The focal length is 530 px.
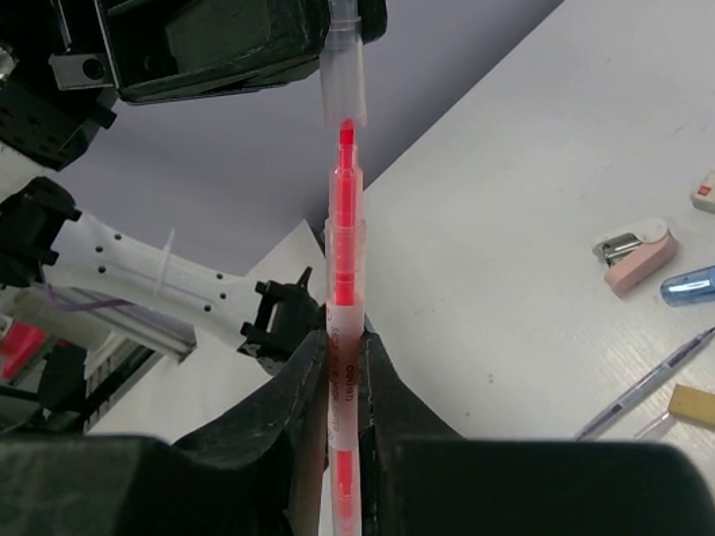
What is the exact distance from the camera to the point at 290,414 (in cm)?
8.8

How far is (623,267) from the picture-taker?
452mm

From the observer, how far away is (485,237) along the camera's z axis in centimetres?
60.2

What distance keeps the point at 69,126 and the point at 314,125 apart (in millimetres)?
526

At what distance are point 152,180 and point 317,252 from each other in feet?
0.82

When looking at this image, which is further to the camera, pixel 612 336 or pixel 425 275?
pixel 425 275

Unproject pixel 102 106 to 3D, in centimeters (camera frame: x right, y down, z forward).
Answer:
(-13.4, -8.5, 28.1)

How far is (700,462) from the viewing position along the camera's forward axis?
1.192 feet

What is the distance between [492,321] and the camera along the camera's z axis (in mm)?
538

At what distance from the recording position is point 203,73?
0.455 ft

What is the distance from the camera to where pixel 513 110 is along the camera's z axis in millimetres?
681

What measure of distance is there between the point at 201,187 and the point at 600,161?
1.727ft

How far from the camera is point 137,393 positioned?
921mm

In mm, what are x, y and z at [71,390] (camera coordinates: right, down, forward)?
(-835, 358, 1544)

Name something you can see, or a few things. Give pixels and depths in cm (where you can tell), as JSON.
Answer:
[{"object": "pink-red plastic marker", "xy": [343, 274], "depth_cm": 12.5}, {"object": "clear plastic cap", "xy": [339, 61]}]

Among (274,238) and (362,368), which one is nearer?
(362,368)

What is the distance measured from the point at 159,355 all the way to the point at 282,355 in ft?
1.63

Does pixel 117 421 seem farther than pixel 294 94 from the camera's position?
Yes
